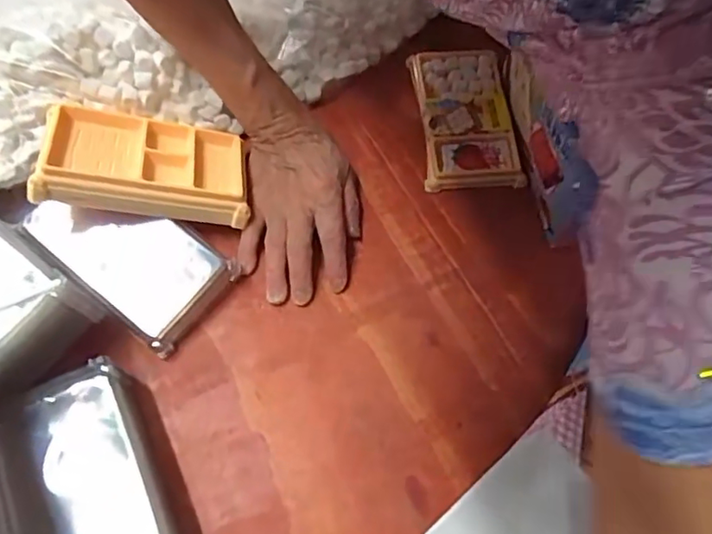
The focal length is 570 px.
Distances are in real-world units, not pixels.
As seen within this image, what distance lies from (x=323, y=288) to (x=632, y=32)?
292 mm

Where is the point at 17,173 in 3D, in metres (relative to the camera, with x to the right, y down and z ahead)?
(-0.247, -0.068, 0.416)

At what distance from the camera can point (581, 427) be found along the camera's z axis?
1.091 feet

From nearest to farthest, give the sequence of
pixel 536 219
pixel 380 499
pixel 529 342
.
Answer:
1. pixel 380 499
2. pixel 529 342
3. pixel 536 219

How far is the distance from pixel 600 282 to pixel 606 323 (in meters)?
0.014

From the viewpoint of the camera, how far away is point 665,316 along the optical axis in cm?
16.4

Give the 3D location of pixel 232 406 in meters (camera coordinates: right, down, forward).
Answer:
(-0.083, 0.094, 0.384)

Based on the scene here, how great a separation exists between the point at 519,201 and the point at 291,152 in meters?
0.188

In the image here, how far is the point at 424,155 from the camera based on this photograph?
482mm

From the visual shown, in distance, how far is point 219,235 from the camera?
418mm

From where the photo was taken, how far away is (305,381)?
1.288ft

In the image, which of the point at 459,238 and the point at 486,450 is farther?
the point at 459,238

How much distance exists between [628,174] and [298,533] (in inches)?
11.35

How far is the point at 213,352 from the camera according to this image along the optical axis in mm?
397

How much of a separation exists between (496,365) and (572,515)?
4.50 inches

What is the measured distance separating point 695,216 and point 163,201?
1.084 ft

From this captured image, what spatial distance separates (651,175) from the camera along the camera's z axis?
0.544ft

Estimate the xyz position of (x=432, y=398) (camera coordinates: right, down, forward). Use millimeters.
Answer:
(53, 91, 393)

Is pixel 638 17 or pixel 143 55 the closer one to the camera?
pixel 638 17

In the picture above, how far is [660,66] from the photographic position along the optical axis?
0.154m

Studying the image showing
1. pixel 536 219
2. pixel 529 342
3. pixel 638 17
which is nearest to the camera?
pixel 638 17

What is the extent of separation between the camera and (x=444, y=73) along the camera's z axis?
0.495 meters

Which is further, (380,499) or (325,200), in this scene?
(325,200)
